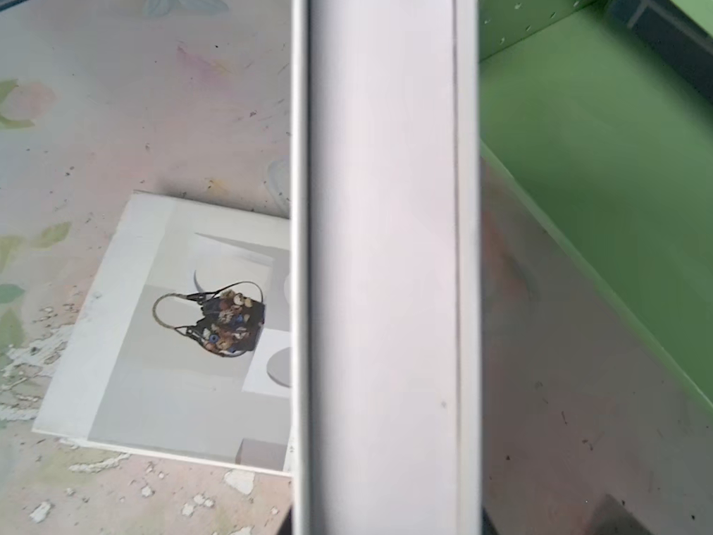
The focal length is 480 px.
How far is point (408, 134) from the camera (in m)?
0.071
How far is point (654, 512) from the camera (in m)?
0.371
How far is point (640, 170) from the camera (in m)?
0.346
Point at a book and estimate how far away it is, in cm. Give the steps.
Position in the image: (172, 376)
Opposite edges: (160, 455), (202, 203)
Size in the image = √((202 − 160)² + (455 − 203)²) = 255 px
Real size ≈ 17.0 cm
Distance = focal length × real size / size in the image = 480 × 17.0 / 255 = 32.0 cm
